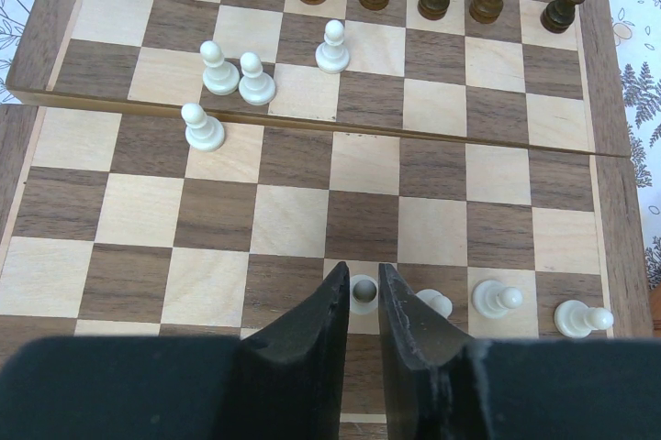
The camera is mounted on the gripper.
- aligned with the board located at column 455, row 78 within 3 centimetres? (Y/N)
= N.
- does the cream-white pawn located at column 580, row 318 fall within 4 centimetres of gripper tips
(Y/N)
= N.
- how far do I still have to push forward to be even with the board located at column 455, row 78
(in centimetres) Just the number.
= 9.8
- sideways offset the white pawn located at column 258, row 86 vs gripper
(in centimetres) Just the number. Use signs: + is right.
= -4.6
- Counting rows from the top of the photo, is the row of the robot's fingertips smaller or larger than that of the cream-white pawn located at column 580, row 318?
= Smaller.
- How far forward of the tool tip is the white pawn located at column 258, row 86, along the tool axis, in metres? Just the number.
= 0.074
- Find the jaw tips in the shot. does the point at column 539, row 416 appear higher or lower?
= Lower.
